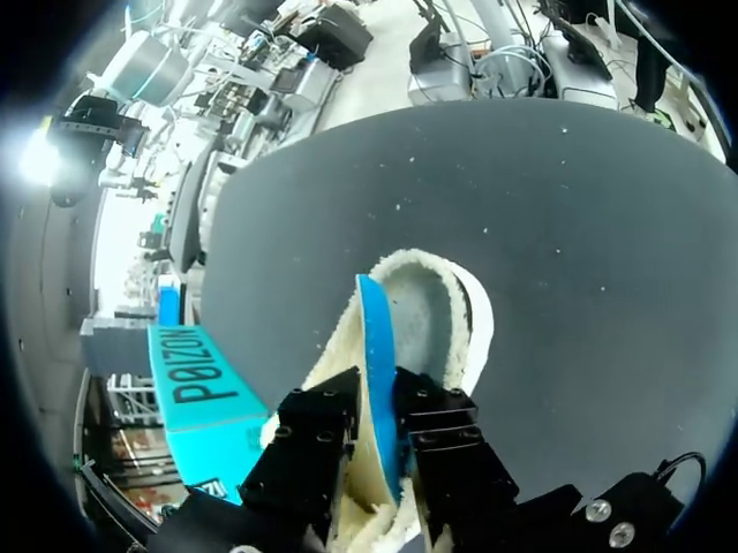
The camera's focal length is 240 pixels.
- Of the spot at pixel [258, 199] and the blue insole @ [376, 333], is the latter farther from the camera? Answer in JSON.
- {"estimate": false}
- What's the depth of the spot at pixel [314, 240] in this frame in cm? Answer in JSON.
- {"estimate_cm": 24.2}
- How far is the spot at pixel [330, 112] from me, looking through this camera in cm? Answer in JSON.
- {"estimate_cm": 143.6}
